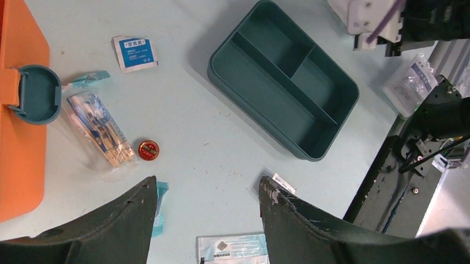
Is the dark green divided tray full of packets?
No, the tray looks empty.
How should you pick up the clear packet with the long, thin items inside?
Grip it gently across its narrow width so that you don't crush or bend what's inside.
How far is the small red round cap at (149, 149) from me, looking through this camera? Answer in a sentence.
I'd estimate 33.5 cm.
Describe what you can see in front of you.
There's a pale tabletop with a dark green divided tray, a clear packet of long items, a small round red object and a few small packets scattered about. An orange container with a small dark green cup at its side stands at the left edge. Your black gripper fingers show at the bottom, and more robotic hardware is visible on the right.
